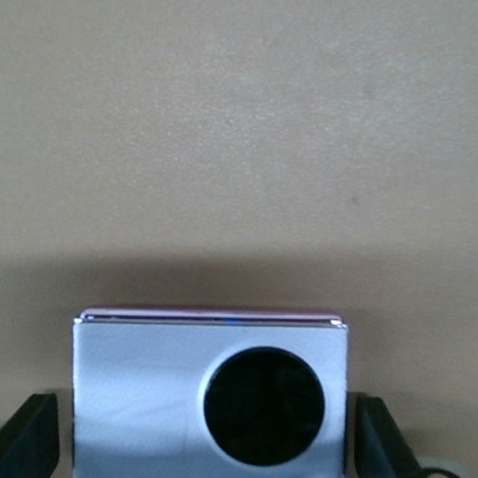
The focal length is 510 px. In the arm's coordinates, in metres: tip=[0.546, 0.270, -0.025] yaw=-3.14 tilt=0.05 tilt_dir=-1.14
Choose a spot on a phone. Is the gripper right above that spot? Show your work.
Phone: pixel (145, 387)
Where the gripper would land: (208, 407)
Gap right in the image ≈ -0.014 m
Gap up in the image ≈ 0.019 m
Image right, in the arm's axes = (cos(yaw), sin(yaw)) = (cos(-3.14), sin(-3.14)) = (-1.000, -0.002)
Image up, in the arm's axes = (-sin(yaw), cos(yaw)) = (0.002, -1.000)
Move = gap right × image right + gap up × image up = -0.014 × (-1.000, -0.002) + 0.019 × (0.002, -1.000) = (0.014, -0.019) m
Goal = tip + move = (0.546, 0.270) + (0.014, -0.019) = (0.560, 0.251) m
Distance to move = √(0.014² + (-0.019)²) = 0.024 m
Lined up (within 0.02 m)? 0.024 ≥ 0.02, so no
